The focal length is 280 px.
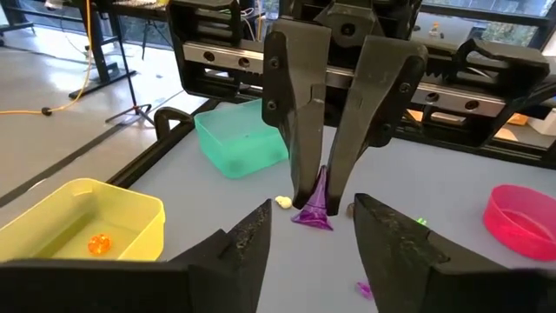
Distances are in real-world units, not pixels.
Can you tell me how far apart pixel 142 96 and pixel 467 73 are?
2935 mm

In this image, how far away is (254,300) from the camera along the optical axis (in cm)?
7.5

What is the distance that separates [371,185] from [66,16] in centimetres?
429.6

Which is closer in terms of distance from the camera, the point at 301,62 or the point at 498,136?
the point at 301,62

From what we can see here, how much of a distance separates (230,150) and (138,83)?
294.1 cm

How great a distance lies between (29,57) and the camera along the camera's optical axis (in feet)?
10.112

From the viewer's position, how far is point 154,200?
31.8cm

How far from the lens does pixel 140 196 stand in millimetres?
322

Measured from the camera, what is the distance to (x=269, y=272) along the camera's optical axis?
33.2cm

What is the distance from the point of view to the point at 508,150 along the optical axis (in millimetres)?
594

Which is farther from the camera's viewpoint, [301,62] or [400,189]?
[400,189]

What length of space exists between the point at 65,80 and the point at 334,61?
3.420 m

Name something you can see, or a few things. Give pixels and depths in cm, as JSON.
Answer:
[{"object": "tiny purple cone-shaped trinket", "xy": [314, 207], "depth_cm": 10.5}]

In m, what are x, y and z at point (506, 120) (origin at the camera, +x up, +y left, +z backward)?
(0.021, -0.119, -0.146)

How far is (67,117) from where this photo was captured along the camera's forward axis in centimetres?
218.2

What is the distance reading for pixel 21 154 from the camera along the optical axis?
177.9 cm

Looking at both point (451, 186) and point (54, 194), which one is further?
point (451, 186)

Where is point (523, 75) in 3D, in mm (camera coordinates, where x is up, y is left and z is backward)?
(41, -118, -136)
